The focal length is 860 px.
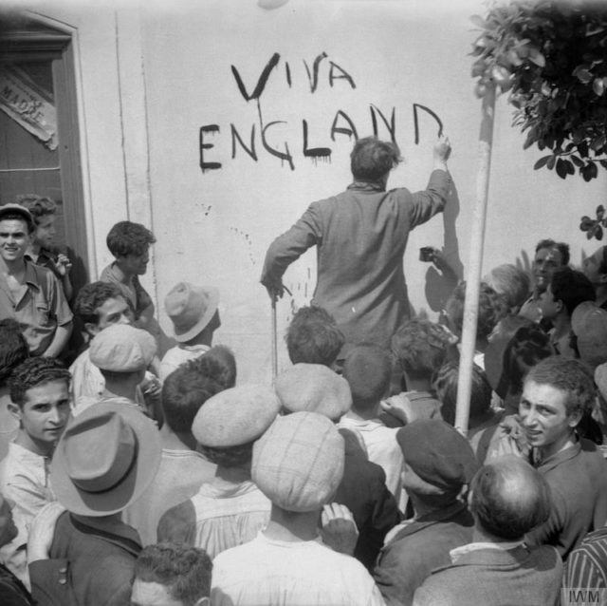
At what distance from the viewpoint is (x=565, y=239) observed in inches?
239

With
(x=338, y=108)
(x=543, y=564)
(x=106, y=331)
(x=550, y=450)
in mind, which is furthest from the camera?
(x=338, y=108)

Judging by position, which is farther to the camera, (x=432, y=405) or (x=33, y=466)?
(x=432, y=405)

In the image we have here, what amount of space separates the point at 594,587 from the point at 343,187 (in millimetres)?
3768

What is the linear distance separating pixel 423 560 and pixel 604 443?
5.25ft

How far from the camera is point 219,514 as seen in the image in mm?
2992

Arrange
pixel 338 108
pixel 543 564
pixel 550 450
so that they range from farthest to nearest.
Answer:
1. pixel 338 108
2. pixel 550 450
3. pixel 543 564

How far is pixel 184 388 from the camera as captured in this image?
138 inches

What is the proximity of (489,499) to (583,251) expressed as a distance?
3.83 metres

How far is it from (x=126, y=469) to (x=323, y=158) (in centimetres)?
352

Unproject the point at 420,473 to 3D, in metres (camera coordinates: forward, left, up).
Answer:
(2.95, -0.40, -0.58)

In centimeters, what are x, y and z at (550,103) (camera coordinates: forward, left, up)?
(368, -106, 85)

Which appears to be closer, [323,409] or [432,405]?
[323,409]

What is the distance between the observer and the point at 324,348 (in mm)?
4270

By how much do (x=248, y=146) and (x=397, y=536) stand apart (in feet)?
11.8

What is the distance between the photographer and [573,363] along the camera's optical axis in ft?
11.3

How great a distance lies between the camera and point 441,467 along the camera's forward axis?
2.91 metres

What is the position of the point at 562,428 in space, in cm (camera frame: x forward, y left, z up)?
(332, -100, -49)

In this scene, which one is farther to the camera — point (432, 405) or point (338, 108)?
point (338, 108)

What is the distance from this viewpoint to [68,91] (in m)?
5.99

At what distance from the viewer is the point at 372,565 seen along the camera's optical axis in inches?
134

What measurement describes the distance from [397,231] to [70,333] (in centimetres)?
213

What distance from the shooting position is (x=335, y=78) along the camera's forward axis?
19.1 ft
